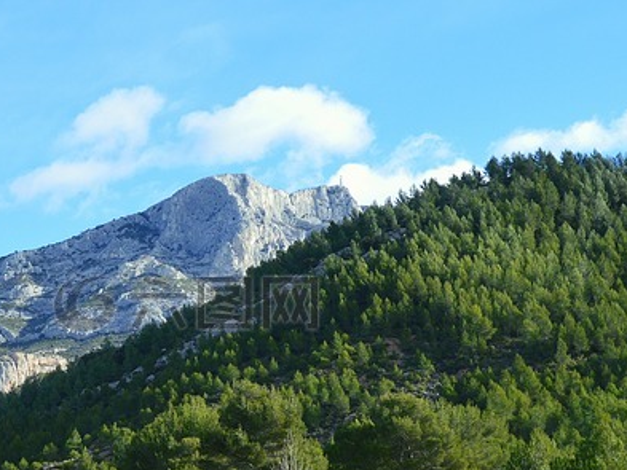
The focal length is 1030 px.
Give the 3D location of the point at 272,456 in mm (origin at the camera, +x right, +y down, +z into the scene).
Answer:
(-2892, 15331, 70002)

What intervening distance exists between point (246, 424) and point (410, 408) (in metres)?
13.4

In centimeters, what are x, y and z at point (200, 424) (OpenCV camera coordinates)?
(-827, 1390, 7365)

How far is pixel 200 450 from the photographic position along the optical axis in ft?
233

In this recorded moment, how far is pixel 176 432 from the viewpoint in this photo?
72909 millimetres

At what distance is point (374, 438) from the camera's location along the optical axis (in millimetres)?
77103

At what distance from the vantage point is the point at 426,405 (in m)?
79.5

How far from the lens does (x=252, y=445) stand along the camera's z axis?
69.6 meters

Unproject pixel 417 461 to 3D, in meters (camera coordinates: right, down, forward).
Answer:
(7.66, 17.12, 77.64)

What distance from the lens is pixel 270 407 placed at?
235 ft

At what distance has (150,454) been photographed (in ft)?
233

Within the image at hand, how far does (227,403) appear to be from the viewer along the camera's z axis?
73569 millimetres

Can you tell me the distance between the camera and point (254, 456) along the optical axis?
228 feet
